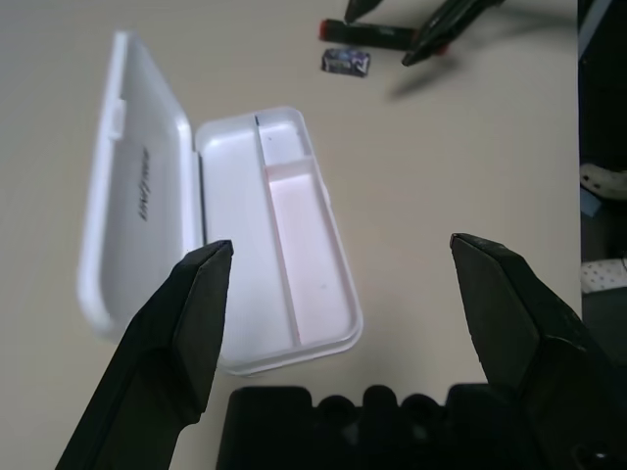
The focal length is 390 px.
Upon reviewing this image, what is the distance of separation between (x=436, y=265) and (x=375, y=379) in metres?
0.079

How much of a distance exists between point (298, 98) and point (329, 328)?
211 mm

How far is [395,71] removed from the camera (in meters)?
0.349

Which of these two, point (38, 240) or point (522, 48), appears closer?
point (38, 240)

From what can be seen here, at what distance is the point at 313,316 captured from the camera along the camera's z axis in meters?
0.221

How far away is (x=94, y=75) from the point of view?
377mm

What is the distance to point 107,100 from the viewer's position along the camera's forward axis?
19.4cm

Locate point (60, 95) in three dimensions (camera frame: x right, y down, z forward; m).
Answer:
(-0.238, -0.130, 0.363)

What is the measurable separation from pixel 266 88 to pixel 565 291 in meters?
0.279

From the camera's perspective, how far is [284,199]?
0.894 feet

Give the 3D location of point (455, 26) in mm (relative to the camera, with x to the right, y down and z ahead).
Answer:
(106, -155, 288)

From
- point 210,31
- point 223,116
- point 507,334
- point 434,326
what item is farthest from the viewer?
point 210,31

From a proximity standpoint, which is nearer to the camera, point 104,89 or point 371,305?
point 371,305

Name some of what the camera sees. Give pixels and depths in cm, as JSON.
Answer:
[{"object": "red marker", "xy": [377, 33], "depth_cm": 36.6}]

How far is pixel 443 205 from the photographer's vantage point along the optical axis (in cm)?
26.1

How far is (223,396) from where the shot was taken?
204 millimetres

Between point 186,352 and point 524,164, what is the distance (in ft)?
0.898

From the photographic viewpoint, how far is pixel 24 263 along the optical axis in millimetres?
257
